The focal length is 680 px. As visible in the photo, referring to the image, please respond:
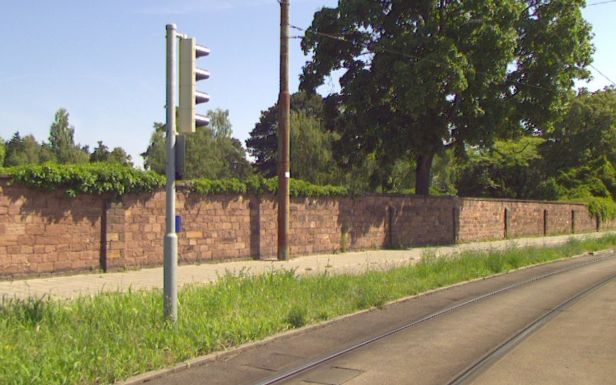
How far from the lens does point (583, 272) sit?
694 inches

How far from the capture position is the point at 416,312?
10.5 meters

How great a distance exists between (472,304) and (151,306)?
5.54 meters

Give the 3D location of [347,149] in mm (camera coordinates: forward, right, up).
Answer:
(31046, 1715, 1853)

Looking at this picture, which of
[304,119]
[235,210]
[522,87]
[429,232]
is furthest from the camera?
[304,119]

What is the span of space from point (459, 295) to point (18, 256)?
842 centimetres

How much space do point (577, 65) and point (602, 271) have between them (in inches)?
568

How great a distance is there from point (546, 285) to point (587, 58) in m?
19.1

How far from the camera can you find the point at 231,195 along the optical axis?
18.3 meters

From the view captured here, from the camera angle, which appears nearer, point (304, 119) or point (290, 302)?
point (290, 302)

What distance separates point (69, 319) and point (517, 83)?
25880 mm

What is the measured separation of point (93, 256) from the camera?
1428 cm

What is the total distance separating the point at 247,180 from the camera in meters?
18.7

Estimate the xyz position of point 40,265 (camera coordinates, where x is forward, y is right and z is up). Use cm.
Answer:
(1326, -541, -142)

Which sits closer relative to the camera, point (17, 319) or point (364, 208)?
point (17, 319)

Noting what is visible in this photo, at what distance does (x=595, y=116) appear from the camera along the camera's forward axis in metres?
83.6

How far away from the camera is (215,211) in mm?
17831

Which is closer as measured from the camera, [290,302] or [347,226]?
[290,302]

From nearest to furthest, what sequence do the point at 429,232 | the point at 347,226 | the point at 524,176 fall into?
the point at 347,226 → the point at 429,232 → the point at 524,176

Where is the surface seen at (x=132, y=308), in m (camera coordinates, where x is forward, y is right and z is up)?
(7.50, -1.98, -1.26)

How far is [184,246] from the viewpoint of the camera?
16.8 meters

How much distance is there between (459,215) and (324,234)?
11250mm

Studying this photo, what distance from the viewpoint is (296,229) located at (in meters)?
20.9
